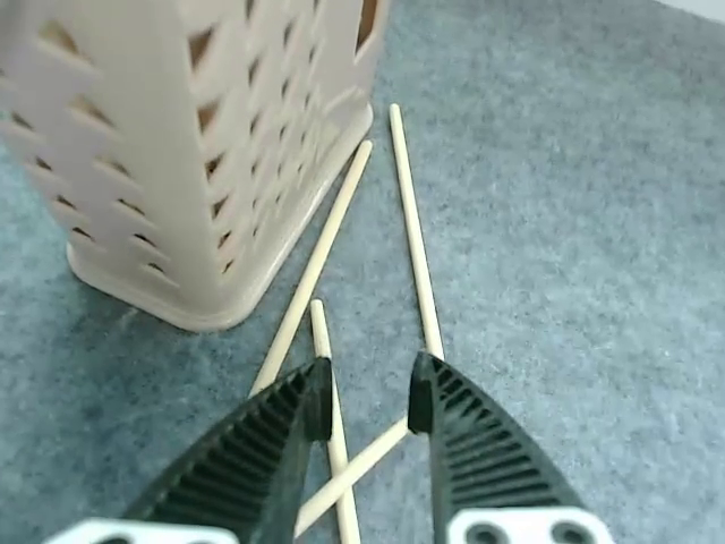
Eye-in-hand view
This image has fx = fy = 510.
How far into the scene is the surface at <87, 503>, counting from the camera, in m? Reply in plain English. The surface at <87, 503> is at a depth of 0.159 m.
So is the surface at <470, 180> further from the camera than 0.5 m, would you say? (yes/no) no
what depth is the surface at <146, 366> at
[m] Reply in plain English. Along the camera's viewing axis, the surface at <146, 366> is 0.185 m out.
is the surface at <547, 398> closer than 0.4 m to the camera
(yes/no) yes
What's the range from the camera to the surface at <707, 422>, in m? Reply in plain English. The z-distance from the camera to the surface at <707, 422> is 0.207 m.
